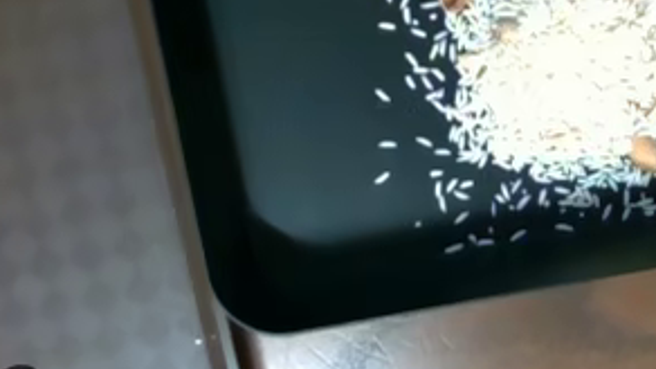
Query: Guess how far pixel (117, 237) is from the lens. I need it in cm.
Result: 30 cm
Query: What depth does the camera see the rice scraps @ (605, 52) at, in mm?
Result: 265 mm
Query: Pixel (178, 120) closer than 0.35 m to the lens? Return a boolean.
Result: True
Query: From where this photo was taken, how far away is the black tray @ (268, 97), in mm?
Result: 286 mm
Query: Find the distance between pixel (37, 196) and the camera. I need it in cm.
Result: 30 cm
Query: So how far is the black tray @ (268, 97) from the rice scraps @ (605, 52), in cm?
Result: 13 cm
